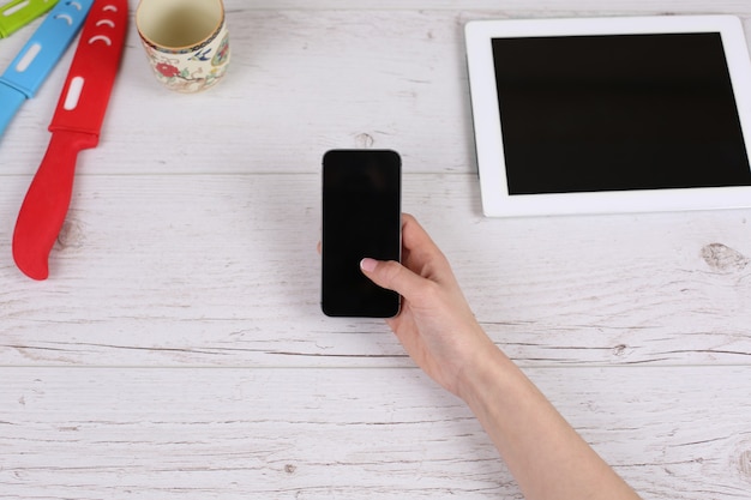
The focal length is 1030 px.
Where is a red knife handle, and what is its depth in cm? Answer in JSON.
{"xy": [47, 203], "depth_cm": 80.1}
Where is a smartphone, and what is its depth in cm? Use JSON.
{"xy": [359, 229], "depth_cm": 77.4}
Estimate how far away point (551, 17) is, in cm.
88.5
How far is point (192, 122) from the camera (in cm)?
84.9
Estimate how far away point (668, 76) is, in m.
0.852
